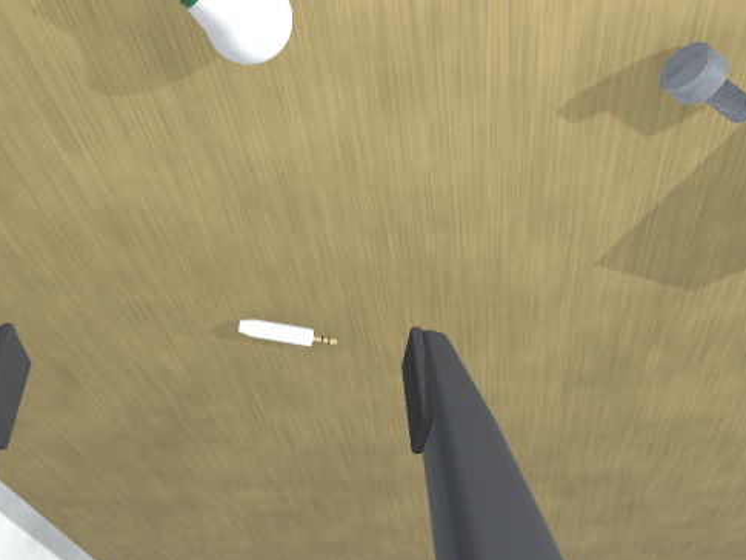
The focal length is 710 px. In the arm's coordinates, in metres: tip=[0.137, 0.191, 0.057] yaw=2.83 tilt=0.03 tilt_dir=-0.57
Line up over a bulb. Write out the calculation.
Bulb: pixel (222, 0)
Going straight down, the gripper lands at: (253, 23)
Error right in the image ≈ -0.009 m
Error up in the image ≈ 0.005 m
Image right, in the arm's axes = (cos(yaw), sin(yaw)) = (cos(2.83), sin(2.83)) = (-0.952, 0.307)
Image up, in the arm's axes = (-sin(yaw), cos(yaw)) = (-0.307, -0.952)
Move = error right · image right + error up · image up = -0.009 · (-0.952, 0.307) + 0.005 · (-0.307, -0.952) = (0.007, -0.008) m
New position = tip + move = (0.137, 0.191) + (0.007, -0.008) = (0.144, 0.183) m
Length of the move = √(0.007² + (-0.008)²) = 0.011 m
Lined up to begin with (within 0.02 m)? 0.011 < 0.02, so yes
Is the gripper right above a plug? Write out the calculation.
Plug: pixel (282, 333)
Going straight down, the gripper lands at: (253, 23)
Error right in the image ≈ 0.008 m
Error up in the image ≈ -0.192 m
Image right, in the arm's axes = (cos(yaw), sin(yaw)) = (cos(2.83), sin(2.83)) = (-0.952, 0.307)
Image up, in the arm's axes = (-sin(yaw), cos(yaw)) = (-0.307, -0.952)
Move = error right · image right + error up · image up = 0.008 · (-0.952, 0.307) + (-0.192) · (-0.307, -0.952) = (0.051, 0.185) m
New position = tip + move = (0.137, 0.191) + (0.051, 0.185) = (0.188, 0.376) m
Length of the move = √(0.051² + 0.185²) = 0.192 m
Lined up (within 0.02 m)? 0.192 ≥ 0.02, so no
